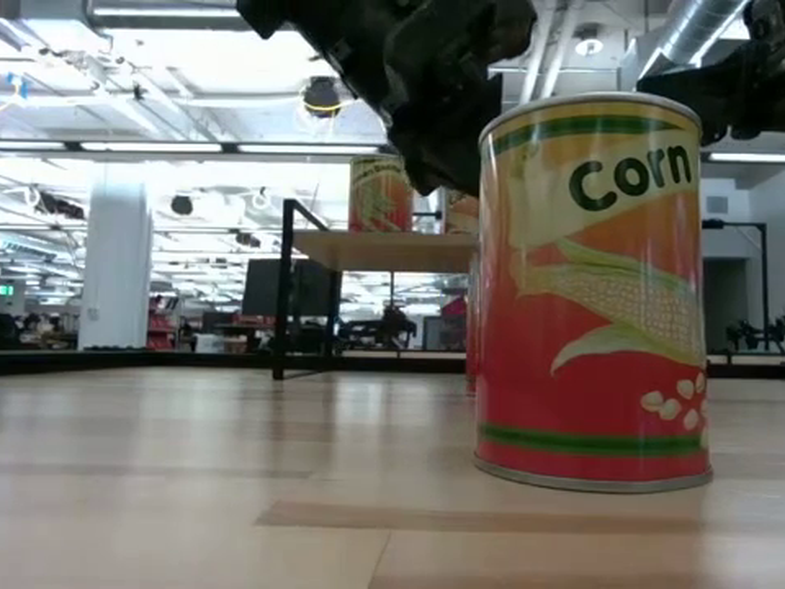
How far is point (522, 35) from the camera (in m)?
0.33
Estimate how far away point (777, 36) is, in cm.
41.4
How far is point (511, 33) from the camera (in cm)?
31.8
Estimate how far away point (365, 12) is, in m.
0.29
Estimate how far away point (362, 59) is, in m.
0.30
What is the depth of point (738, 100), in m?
0.40
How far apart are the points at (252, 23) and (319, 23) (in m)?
0.05
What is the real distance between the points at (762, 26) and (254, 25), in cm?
38.8
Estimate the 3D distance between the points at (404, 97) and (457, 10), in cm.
4.1
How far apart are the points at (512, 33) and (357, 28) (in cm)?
9.3
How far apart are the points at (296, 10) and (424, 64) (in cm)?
13.2
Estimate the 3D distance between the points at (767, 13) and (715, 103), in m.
0.09
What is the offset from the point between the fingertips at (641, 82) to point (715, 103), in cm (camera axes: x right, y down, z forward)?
4.9, 2.5, -2.1
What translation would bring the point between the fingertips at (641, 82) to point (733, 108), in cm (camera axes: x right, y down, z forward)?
5.9, 3.1, -2.8
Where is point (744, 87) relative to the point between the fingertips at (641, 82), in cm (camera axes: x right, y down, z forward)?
6.3, 1.9, -3.8
